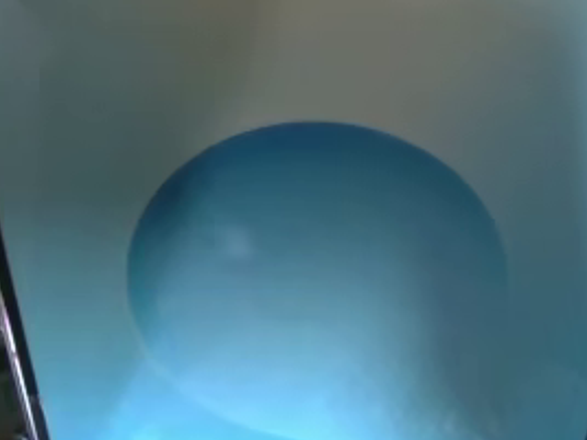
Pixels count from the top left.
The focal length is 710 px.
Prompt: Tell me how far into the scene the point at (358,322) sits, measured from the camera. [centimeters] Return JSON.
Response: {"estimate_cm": 7.8}

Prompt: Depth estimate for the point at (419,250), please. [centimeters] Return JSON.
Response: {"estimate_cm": 7.3}

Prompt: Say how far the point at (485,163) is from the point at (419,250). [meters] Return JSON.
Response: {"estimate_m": 0.011}

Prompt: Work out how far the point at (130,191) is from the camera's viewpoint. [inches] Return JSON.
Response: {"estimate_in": 2.8}

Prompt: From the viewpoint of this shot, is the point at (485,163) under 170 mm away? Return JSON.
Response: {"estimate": true}

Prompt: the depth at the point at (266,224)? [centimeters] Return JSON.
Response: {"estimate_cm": 7.3}

